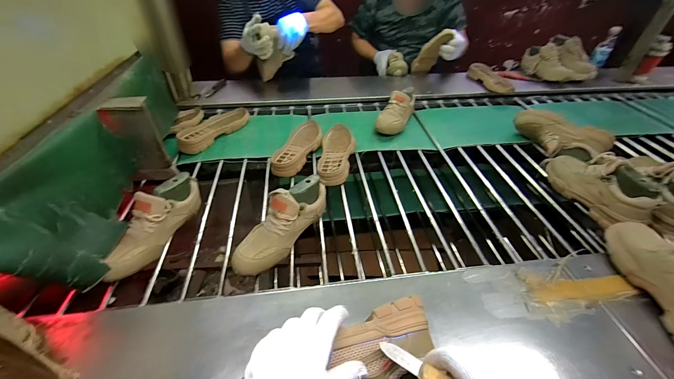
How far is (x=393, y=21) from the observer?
1.41m

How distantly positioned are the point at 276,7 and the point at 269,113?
0.51 meters

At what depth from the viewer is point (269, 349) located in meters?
0.34

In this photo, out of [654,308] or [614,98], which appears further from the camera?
[614,98]

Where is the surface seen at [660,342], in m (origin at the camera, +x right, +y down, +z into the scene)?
(0.542, 0.256, 0.483)

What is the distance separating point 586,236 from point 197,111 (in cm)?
122.4

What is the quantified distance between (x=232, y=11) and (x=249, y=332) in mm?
1275

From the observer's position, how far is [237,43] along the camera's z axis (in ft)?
3.76

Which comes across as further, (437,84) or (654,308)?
(437,84)

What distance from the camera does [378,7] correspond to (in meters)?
1.41

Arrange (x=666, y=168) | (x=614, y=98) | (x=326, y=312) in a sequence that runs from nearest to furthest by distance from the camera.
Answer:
1. (x=326, y=312)
2. (x=666, y=168)
3. (x=614, y=98)

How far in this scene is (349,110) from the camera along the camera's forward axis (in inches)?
45.43

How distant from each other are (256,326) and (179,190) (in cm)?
35.8

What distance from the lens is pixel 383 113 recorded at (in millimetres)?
987

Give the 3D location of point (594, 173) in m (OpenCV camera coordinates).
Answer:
(0.654, -0.041, 0.732)

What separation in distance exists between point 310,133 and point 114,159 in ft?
1.74

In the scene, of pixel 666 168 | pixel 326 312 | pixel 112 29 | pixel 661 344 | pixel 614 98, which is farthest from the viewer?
pixel 614 98

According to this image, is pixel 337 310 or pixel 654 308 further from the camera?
pixel 654 308

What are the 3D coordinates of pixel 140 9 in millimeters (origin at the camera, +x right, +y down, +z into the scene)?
(-608, -558, 890)

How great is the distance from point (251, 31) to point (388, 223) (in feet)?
2.79

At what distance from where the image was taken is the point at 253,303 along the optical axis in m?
0.51

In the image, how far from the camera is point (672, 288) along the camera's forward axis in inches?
19.37

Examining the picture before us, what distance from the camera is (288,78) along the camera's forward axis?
5.130 ft
